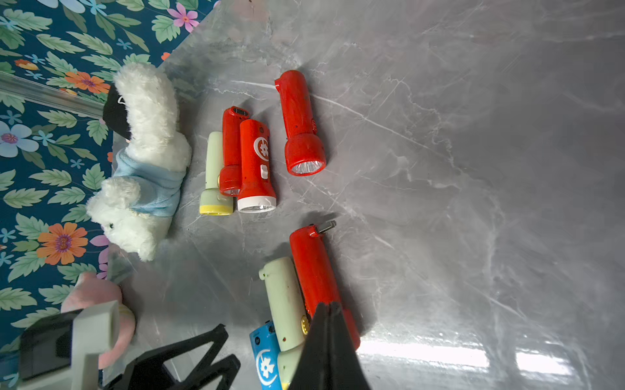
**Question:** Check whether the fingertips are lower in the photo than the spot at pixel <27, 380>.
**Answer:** no

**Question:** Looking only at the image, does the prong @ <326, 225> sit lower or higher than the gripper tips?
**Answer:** higher

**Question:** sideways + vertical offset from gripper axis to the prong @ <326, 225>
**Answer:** 0.3 cm to the right, 5.2 cm down

